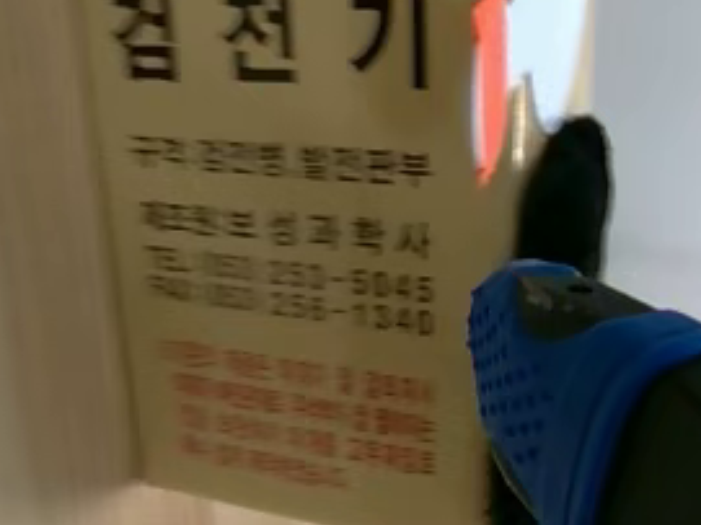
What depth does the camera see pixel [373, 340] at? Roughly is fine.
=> 24 centimeters
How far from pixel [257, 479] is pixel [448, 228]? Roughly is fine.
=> 9 centimeters
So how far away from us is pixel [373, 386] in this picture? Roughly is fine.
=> 24 centimeters
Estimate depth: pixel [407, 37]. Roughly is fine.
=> 21 centimeters
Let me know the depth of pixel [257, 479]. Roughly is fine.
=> 27 centimeters
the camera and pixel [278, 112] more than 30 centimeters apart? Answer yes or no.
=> No
